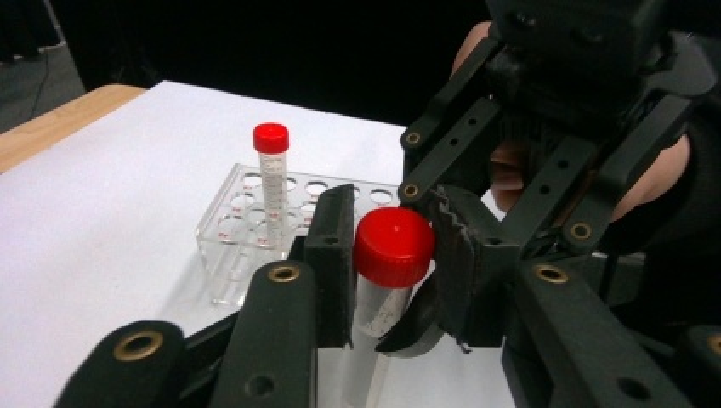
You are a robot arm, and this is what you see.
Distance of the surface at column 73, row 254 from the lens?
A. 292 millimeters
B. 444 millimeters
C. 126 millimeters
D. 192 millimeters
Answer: A.
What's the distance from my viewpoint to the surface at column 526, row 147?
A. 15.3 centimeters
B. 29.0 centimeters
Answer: A.
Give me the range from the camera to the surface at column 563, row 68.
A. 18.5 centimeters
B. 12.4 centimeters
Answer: B.
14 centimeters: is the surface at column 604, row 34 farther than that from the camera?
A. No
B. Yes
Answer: A.
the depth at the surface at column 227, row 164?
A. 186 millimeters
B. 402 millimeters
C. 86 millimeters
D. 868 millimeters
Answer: B.
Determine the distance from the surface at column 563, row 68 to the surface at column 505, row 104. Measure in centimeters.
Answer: 2.1 centimeters
